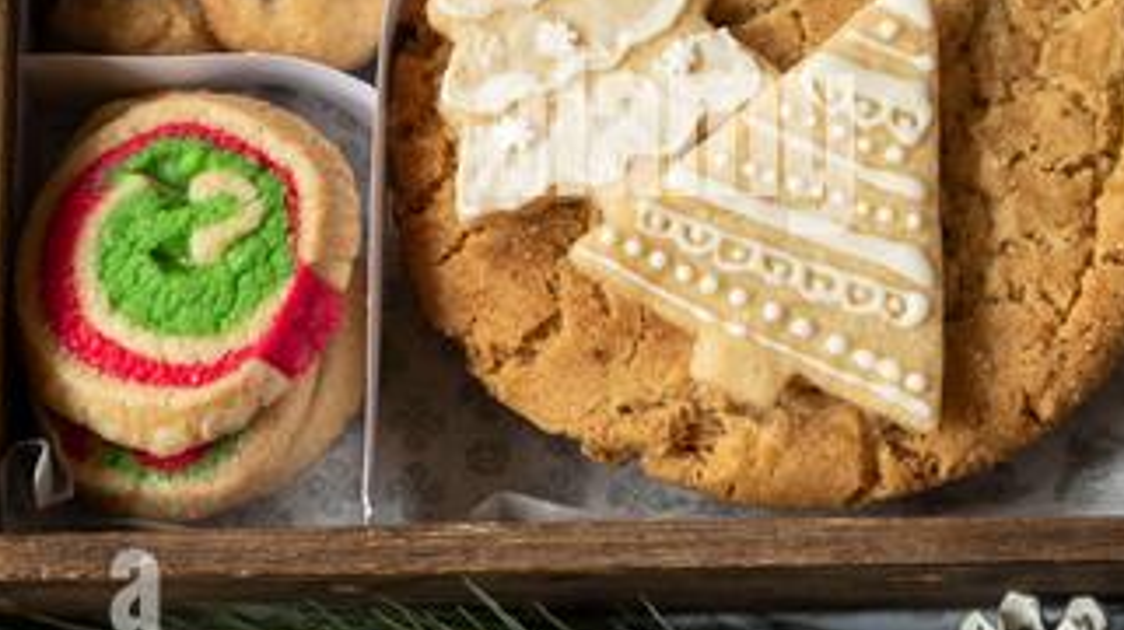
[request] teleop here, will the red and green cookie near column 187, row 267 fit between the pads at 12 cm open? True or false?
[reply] True.
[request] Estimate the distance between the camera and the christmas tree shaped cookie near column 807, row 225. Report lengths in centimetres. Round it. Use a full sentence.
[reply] The distance from the camera to the christmas tree shaped cookie near column 807, row 225 is 70 cm.
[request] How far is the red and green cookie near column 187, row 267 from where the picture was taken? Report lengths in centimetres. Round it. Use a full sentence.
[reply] The camera sees the red and green cookie near column 187, row 267 at a depth of 71 cm.
